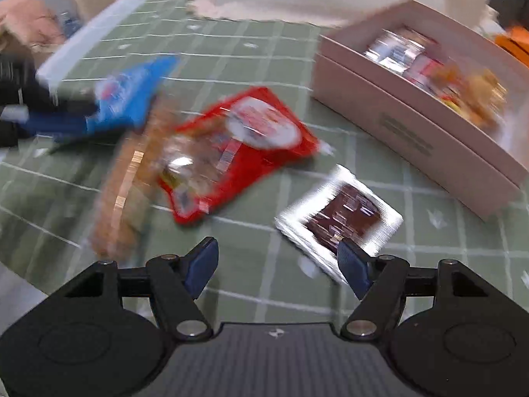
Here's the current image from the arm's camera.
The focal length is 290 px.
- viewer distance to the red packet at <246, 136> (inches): 8.5
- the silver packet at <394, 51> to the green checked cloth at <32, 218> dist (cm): 39.6
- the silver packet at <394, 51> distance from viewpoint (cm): 26.7
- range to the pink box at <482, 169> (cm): 17.4
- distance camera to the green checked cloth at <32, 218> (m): 0.194
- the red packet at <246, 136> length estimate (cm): 12.1
